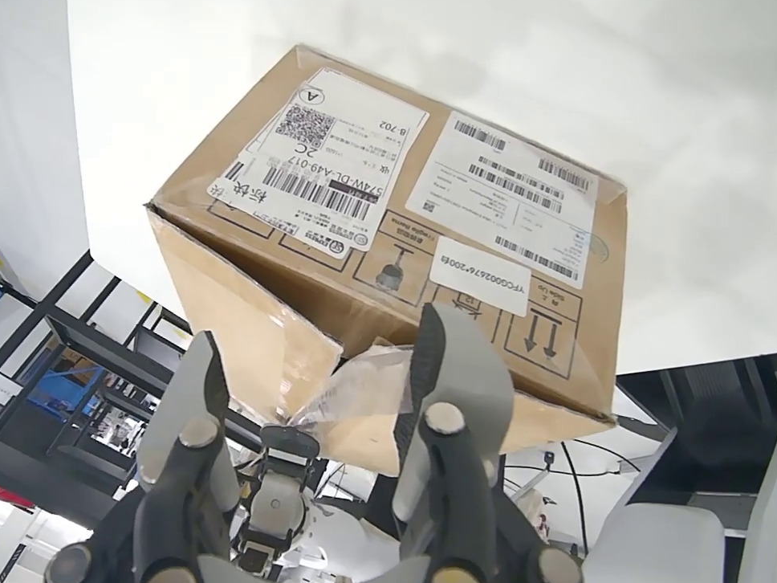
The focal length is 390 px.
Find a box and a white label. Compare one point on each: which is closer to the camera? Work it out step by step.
Box: pixel (341, 201), depth ~ 18.8 cm
White label: pixel (484, 184), depth ~ 20.9 cm
Comparison: 18.8 < 20.9
Closer: box
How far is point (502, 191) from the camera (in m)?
0.209
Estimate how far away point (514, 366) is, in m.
0.169
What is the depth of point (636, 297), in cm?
30.1
